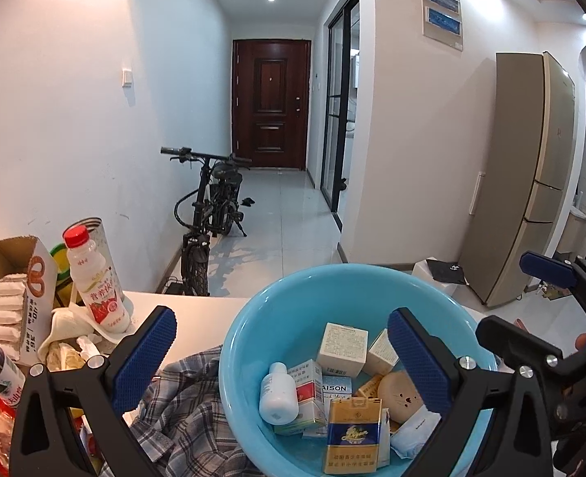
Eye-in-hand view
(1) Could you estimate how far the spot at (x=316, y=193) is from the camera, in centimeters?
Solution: roughly 310.1 centimeters
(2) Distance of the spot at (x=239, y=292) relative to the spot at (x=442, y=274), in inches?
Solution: roughly 51.3 inches
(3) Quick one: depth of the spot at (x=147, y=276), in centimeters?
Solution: roughly 125.9 centimeters
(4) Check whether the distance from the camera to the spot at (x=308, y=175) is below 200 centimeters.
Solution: no
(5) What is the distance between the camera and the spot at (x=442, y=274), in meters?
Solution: roughly 1.401 meters
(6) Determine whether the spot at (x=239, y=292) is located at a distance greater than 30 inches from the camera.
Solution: yes
